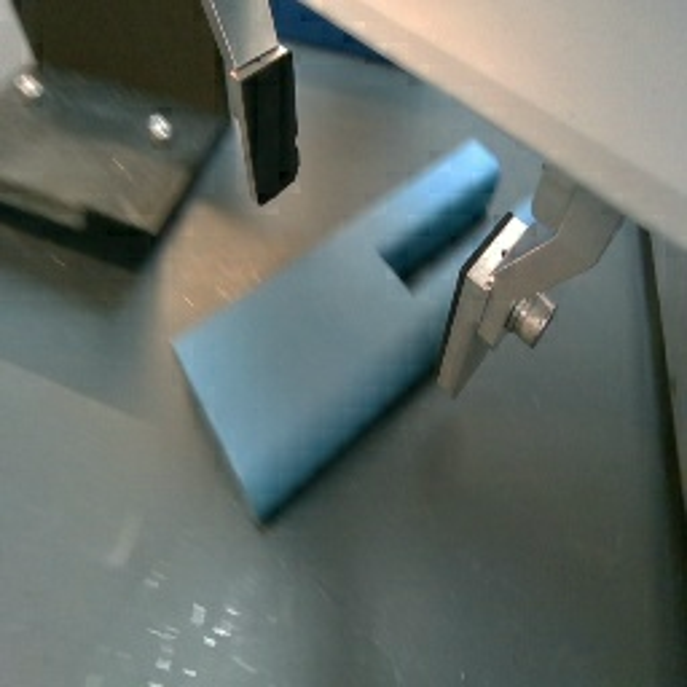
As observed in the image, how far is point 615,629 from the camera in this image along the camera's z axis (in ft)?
0.40

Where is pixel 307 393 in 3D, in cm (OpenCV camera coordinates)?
(-0.9, 1.2, 13.0)

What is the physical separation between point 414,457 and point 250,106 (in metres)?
0.11

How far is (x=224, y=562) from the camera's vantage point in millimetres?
124

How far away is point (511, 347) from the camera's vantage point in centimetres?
16.5

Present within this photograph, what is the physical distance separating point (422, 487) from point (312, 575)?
0.04 metres

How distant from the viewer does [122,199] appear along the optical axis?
18.4 cm

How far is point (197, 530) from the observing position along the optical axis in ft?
0.42

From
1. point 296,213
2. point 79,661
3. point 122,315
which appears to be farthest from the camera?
point 296,213

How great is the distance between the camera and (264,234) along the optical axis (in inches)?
7.40

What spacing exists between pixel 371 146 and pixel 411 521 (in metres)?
0.15

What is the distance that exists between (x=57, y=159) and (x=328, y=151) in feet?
0.42

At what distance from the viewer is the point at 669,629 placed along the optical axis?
0.397 ft

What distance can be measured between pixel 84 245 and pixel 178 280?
0.05 m

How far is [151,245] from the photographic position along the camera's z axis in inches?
7.15

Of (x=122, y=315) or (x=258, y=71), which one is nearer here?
(x=258, y=71)

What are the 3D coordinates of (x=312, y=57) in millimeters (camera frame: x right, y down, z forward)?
(-14, -135, 261)

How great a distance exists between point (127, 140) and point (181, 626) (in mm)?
170

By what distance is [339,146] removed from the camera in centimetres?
22.1

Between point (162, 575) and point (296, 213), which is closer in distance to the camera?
point (162, 575)

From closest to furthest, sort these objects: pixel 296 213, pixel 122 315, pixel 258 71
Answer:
pixel 258 71 < pixel 122 315 < pixel 296 213

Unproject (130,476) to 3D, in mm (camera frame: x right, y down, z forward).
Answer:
(-67, 32, 135)
